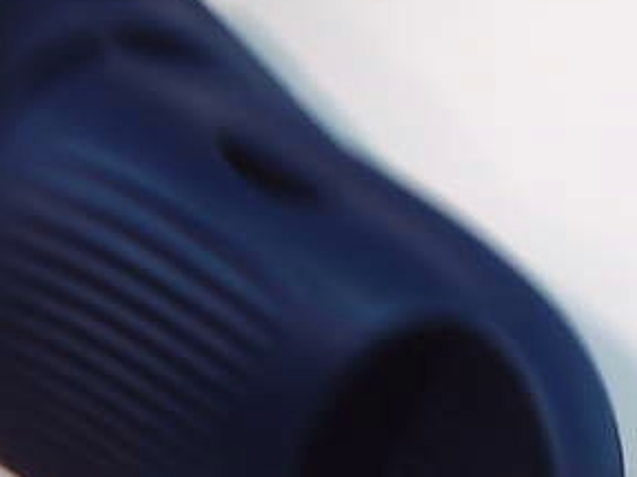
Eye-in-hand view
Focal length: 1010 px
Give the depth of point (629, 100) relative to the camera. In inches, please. 13.2
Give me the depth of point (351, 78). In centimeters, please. 41.6
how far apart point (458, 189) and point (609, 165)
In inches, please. 2.2
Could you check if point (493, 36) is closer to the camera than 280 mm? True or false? false
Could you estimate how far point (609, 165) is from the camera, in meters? 0.326
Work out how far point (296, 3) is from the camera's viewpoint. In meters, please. 0.460
